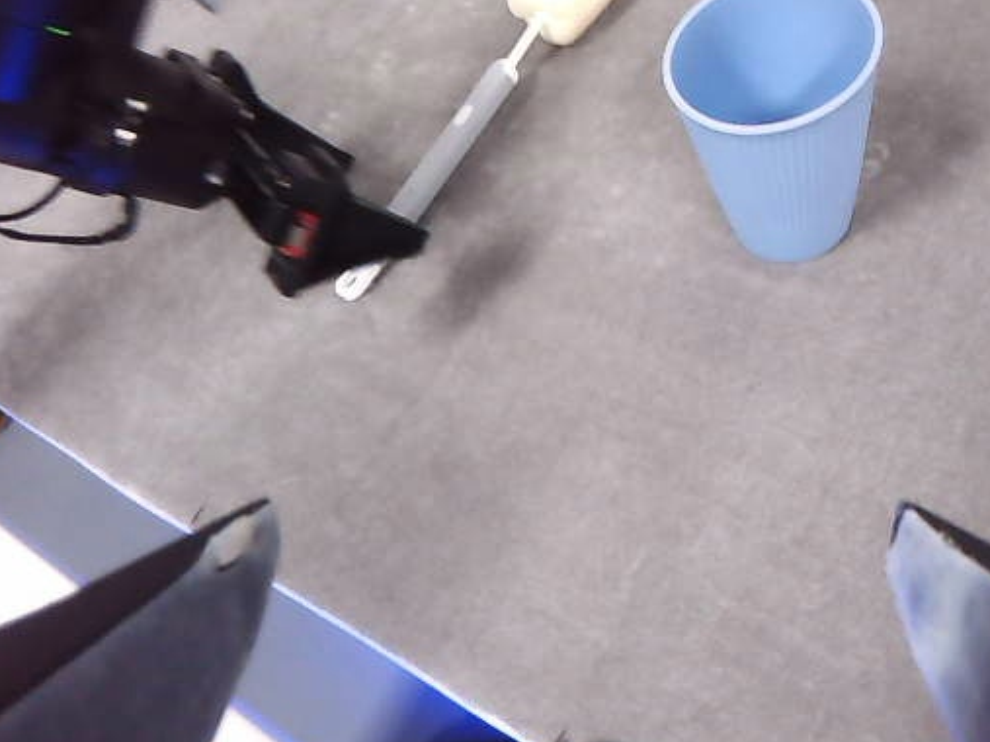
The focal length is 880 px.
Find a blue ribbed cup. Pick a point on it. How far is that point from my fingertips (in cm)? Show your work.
Where the fingertips would meet: at (588, 522), depth ≈ 13.4 cm
Blue ribbed cup: at (772, 61), depth ≈ 38.1 cm
Forward = object depth − fingertip depth = 38.1 − 13.4 = 24.7 cm
Right of the fingertips ≈ 7.9 cm
Down from the fingertips ≈ -15.2 cm
Straight-line distance = √(forward² + right² + down²) = √(24.7² + 7.9² + (-15.2)²) = 30.1 cm
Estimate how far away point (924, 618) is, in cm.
12.1
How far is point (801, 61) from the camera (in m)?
0.38
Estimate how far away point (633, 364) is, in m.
0.41
